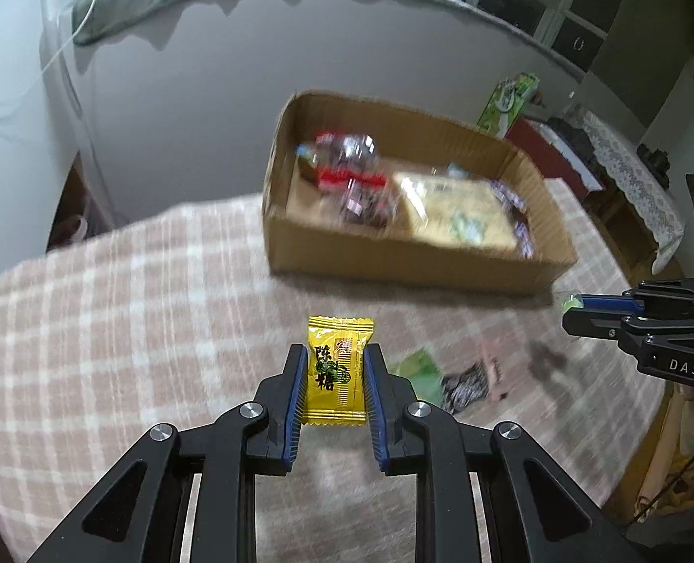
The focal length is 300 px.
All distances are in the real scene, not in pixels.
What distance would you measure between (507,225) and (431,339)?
0.405 ft

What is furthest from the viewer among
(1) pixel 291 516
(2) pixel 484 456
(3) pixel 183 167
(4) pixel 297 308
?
(3) pixel 183 167

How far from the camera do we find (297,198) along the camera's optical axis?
9.57 inches

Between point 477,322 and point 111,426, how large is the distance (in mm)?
279

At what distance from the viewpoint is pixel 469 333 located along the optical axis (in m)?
0.220

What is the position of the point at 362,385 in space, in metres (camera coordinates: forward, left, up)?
(0.113, -0.006, -0.041)

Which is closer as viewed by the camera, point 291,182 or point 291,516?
point 291,516

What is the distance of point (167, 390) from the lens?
154 millimetres

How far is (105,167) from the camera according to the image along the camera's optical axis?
0.473 meters

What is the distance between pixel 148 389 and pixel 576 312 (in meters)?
0.275

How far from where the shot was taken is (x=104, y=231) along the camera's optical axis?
0.574 metres

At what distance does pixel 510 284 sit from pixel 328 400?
188mm

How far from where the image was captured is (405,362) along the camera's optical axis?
196 millimetres

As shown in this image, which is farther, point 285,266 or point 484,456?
point 285,266

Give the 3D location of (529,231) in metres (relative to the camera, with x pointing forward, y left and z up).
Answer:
(0.262, -0.185, 0.049)

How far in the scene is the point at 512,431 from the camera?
2.60 inches

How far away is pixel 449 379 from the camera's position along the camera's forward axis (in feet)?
0.627
